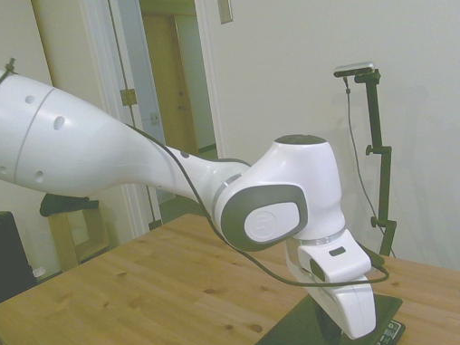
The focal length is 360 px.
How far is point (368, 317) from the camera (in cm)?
44.4
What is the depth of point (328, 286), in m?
0.455
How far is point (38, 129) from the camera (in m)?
0.332
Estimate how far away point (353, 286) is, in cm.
44.3
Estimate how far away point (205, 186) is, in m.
0.522
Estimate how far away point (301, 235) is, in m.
0.473
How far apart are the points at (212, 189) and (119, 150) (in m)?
0.150
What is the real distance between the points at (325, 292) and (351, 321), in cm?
6.1
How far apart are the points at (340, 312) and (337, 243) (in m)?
0.090
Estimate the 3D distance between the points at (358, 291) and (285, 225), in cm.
12.3
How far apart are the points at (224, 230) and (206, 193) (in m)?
0.096
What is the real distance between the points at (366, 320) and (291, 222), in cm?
15.6
